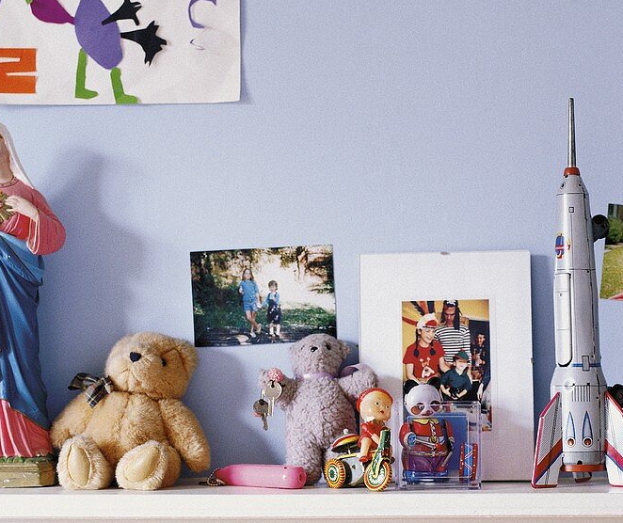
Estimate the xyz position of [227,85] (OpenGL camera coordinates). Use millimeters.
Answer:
(-117, 247, -1295)

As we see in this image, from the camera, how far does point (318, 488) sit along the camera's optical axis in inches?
45.5

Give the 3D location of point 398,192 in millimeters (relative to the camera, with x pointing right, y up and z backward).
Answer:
(122, 97, -1267)

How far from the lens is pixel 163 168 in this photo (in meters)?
1.31

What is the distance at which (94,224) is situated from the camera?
4.31ft

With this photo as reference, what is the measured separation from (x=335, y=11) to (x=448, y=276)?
16.0 inches

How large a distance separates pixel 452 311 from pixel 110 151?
21.0 inches

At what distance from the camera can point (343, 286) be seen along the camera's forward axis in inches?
49.6

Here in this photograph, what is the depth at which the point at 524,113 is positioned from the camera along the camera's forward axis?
4.12 feet

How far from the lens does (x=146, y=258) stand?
1.30 meters

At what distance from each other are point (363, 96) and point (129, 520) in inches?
26.0

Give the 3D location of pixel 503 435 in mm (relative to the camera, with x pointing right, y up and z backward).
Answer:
(259, -235, -1197)

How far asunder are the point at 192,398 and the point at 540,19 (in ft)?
2.36

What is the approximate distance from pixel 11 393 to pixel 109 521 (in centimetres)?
21

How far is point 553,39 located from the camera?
126 cm

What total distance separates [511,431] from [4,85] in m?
0.86

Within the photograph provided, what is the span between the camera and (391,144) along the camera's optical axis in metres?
1.27

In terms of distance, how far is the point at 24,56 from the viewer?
51.9 inches
